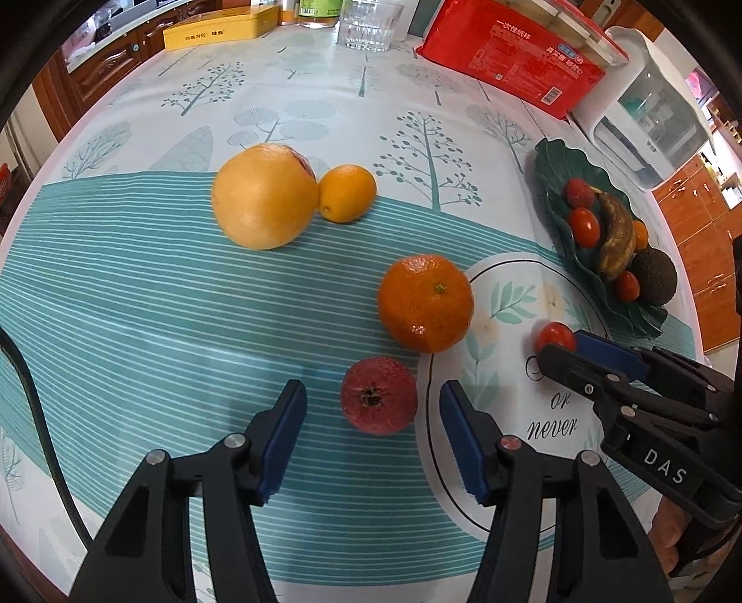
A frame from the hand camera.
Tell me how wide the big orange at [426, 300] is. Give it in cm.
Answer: About 4cm, judging by the image.
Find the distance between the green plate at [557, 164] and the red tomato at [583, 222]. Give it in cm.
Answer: Estimated: 10cm.
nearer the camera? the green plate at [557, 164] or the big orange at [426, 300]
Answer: Going with the big orange.
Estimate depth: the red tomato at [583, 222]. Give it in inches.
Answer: Roughly 7in from the viewpoint.
